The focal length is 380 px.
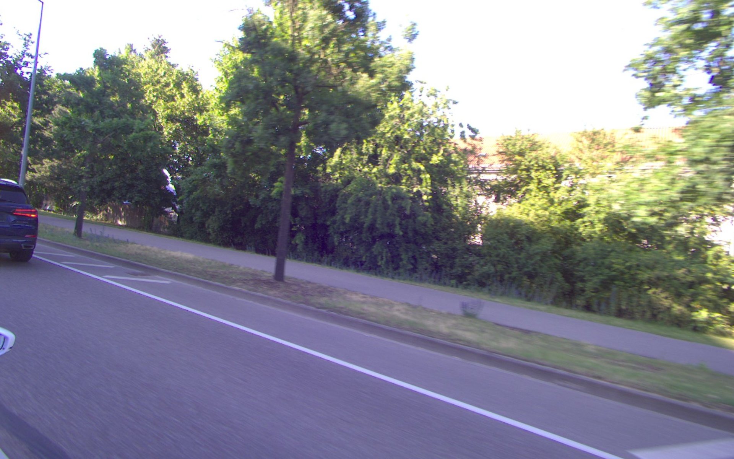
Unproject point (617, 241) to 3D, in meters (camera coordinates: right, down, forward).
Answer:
(9.39, 0.07, 14.21)

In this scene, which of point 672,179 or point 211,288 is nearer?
point 672,179

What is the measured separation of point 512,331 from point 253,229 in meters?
17.1

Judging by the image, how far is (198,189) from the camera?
1833 cm

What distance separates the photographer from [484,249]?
15918 mm

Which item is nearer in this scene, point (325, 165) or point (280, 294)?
point (280, 294)

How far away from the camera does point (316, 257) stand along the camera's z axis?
18.3m

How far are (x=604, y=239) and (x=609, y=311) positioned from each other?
160 inches

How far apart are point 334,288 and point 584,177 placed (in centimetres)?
1198

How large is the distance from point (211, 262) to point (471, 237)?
37.7 feet

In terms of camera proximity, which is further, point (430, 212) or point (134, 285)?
point (430, 212)

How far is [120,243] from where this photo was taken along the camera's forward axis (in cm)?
1442

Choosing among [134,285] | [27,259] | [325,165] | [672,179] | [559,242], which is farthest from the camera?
[325,165]

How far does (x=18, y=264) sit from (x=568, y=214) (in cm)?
1874

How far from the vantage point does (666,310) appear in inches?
450

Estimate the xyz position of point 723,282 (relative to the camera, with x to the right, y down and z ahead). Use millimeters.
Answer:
(10996, 1284, 11699)

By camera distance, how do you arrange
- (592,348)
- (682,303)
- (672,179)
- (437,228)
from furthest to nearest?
(437,228), (682,303), (592,348), (672,179)

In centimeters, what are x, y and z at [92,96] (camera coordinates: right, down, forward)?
(-1006, -499, 1373)

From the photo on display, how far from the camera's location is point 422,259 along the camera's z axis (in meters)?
16.2

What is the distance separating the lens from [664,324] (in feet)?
36.4

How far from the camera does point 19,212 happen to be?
7.38 meters

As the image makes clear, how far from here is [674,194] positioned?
226 inches

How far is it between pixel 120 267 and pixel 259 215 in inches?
366
